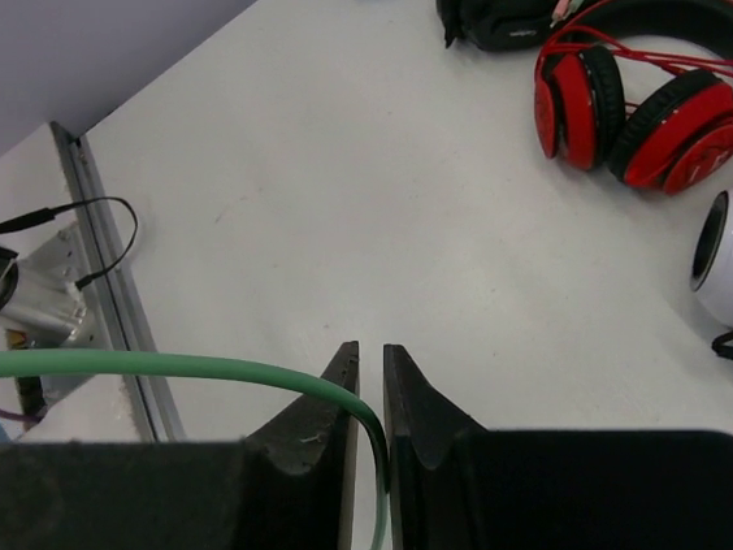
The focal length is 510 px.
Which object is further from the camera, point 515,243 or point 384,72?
point 384,72

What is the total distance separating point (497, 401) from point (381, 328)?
0.364ft

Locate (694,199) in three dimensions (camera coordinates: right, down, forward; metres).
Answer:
(0.248, -0.057, 0.378)

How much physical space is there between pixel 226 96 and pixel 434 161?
28.2 cm

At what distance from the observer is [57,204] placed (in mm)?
624

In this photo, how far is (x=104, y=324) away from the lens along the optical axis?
1.752 feet

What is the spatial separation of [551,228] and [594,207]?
3.7 cm

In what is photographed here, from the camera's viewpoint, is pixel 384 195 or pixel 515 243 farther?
pixel 384 195

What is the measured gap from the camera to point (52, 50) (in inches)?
24.51

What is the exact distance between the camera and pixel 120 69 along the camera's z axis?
0.678 metres

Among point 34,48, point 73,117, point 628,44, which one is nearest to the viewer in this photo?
point 628,44

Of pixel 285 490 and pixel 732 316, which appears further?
pixel 732 316

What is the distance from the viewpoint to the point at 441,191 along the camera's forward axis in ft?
1.498

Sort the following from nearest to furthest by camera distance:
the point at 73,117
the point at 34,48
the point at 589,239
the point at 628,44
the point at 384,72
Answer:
the point at 589,239 → the point at 628,44 → the point at 384,72 → the point at 34,48 → the point at 73,117

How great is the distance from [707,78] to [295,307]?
35.8 cm

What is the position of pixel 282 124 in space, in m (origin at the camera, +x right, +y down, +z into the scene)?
(-0.091, -0.163, 0.553)

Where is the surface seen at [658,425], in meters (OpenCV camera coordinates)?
(0.196, 0.101, 0.337)

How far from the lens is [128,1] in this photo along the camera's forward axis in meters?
0.620

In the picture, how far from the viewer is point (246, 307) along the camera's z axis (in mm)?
486

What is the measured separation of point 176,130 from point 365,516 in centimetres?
47.8

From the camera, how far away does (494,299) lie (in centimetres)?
40.6

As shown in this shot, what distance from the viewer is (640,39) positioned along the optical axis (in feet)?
1.429

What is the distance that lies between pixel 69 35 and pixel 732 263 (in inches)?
28.30
